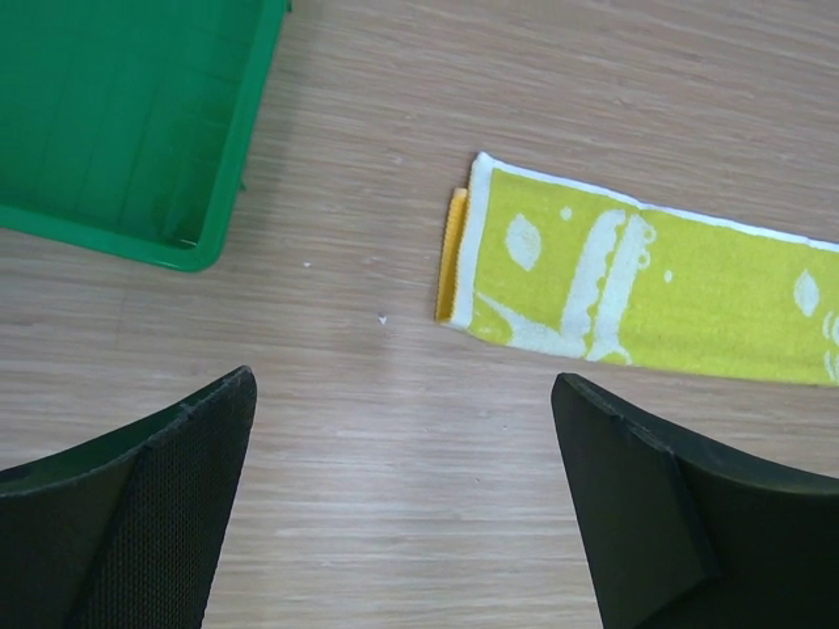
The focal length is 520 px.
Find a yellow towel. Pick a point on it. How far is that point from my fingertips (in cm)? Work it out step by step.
Where the fingertips would meet: pixel (409, 380), depth ≈ 14.9 cm
Yellow towel: pixel (560, 267), depth ≈ 38.5 cm
Forward = object depth − fingertip depth = 38.5 − 14.9 = 23.6 cm
Right of the fingertips ≈ 10.8 cm
Down from the fingertips ≈ -5.5 cm
Distance = √(forward² + right² + down²) = √(23.6² + 10.8² + (-5.5)²) = 26.5 cm
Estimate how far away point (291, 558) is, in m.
0.34
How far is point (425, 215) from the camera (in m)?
0.36
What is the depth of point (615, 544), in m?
0.10
